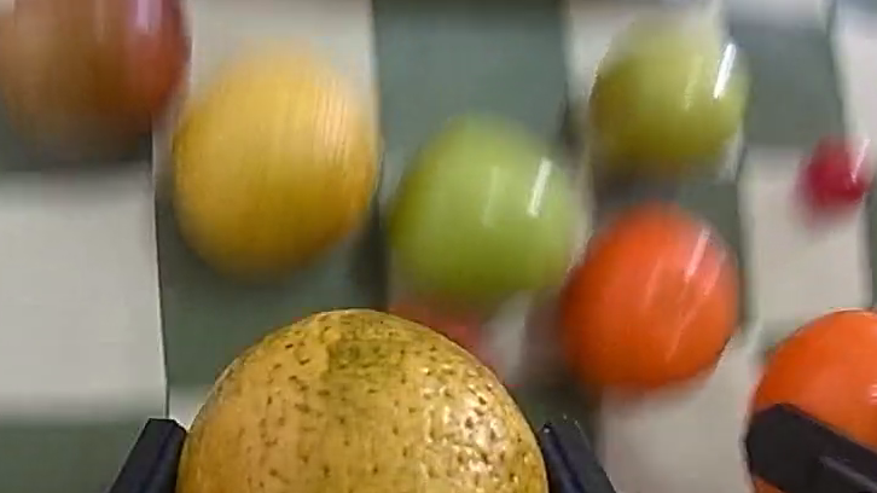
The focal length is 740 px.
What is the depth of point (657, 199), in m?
0.279
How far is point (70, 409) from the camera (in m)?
0.235
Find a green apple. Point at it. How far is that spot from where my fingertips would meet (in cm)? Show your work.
Where the fingertips would meet: pixel (355, 432), depth ≈ 13.1 cm
Green apple: pixel (481, 208), depth ≈ 21.5 cm
Forward = object depth − fingertip depth = 21.5 − 13.1 = 8.4 cm
Right of the fingertips ≈ 3.6 cm
Down from the fingertips ≈ -4.4 cm
Distance = √(forward² + right² + down²) = √(8.4² + 3.6² + (-4.4)²) = 10.1 cm
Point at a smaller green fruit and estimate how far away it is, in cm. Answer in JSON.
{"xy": [669, 93], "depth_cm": 23.3}
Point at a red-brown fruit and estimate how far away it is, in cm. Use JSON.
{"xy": [88, 52], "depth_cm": 19.3}
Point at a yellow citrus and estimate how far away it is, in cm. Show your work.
Position in the image: (277, 155)
Edge pixels: (213, 74), (330, 250)
Apparent size = √((330 − 213)² + (250 − 74)²) = 211 px
Real size ≈ 6.1 cm
Distance = focal length × real size / apparent size = 740 × 6.1 / 211 = 21.4 cm
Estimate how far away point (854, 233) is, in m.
0.299
